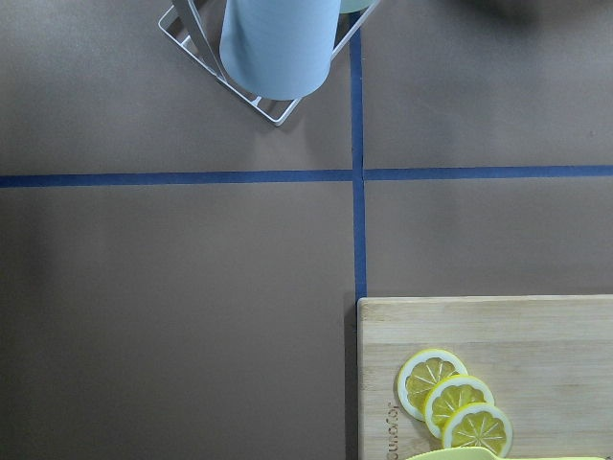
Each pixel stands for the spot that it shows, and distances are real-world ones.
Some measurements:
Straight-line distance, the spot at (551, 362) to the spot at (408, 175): 19.5 centimeters.
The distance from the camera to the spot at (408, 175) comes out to 38.7 centimeters.
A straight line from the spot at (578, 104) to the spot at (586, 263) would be 13.9 centimeters long.
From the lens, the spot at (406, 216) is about 38.5 centimeters away.
